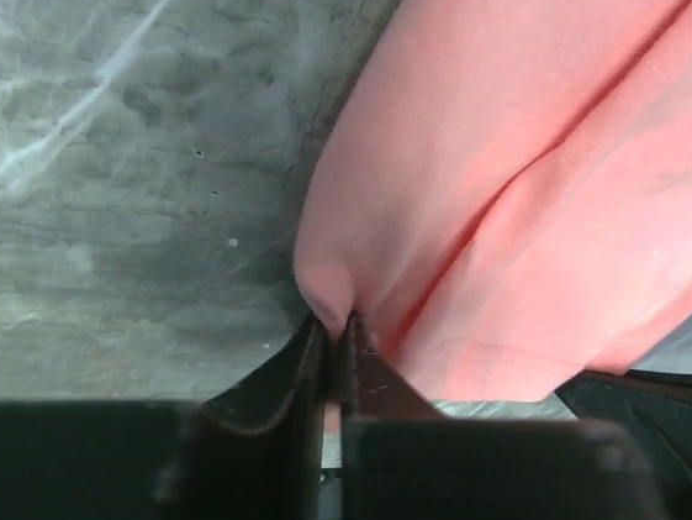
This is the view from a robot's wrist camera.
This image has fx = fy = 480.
Q1. Pick the nearer of pixel (x=649, y=54) and pixel (x=585, y=310).
A1. pixel (x=649, y=54)

Q2. Is pixel (x=321, y=263) set back farther from the camera than pixel (x=98, y=115)?
A2. yep

Q3. At what distance from the camera does pixel (x=669, y=301) appear (mm)? Don't use digits.
A3. one hundred ninety-two millimetres

Q4. how far apart pixel (x=585, y=310) and pixel (x=143, y=38)
I need it in mm. Don't use digits.
A4. one hundred sixty-six millimetres

Q5. Give the 3D distance separating pixel (x=98, y=115) and pixel (x=649, y=54). I need it in mm. Don't use digits.
A5. one hundred twenty-one millimetres

Q6. What's the z-distance of pixel (x=30, y=99) from the camera (mm)? Don't use digits.
A6. eighty-six millimetres

Q7. How far from the camera would you say pixel (x=143, y=38) is (mm)? Don't use digits.
A7. eighty-five millimetres

Q8. Estimate, in the real 3D scene, the distance from pixel (x=321, y=263) to pixel (x=669, y=301). I need it in mm. Don't use digits.
A8. one hundred fifty-three millimetres

